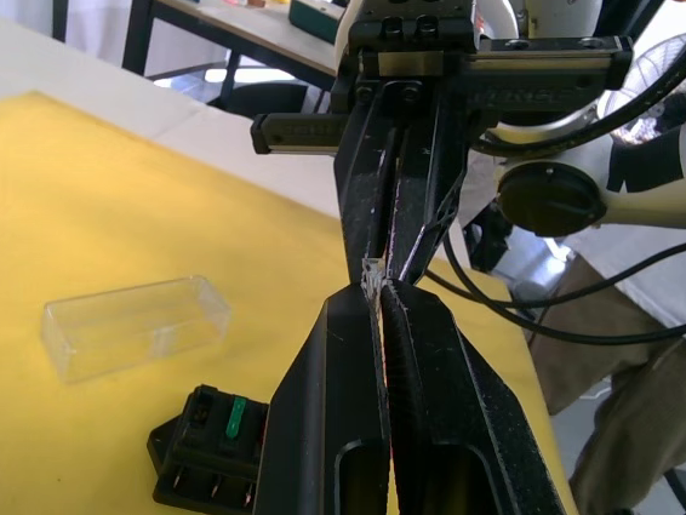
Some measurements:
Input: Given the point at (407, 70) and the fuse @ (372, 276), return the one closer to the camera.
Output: fuse @ (372, 276)
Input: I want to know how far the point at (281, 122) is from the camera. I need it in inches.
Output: 6.7
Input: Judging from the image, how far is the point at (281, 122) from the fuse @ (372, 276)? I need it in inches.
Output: 3.7
